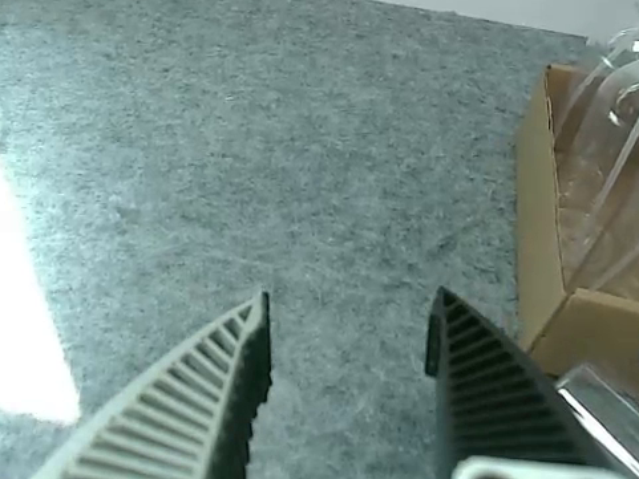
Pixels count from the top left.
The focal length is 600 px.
1. Which is further off, pixel column 492, row 106 or the cardboard box at column 606, row 337?
A. the cardboard box at column 606, row 337
B. pixel column 492, row 106
B
2. How long would a straight line from the cardboard box at column 606, row 337 to pixel column 352, row 27 be?
A. 18.0 in
B. 7.3 in
C. 28.3 in
D. 11.5 in
D
3. I wonder if pixel column 509, row 240 is further away from the camera than pixel column 352, row 27.
A. No
B. Yes
A
4. Is distance camera to pixel column 85, row 262 smaller than 8.1 in?
A. Yes
B. No
B
5. Kindly provide the distance between pixel column 85, row 262 and pixel column 609, row 154.
A. 9.2 in
B. 5.8 in
A
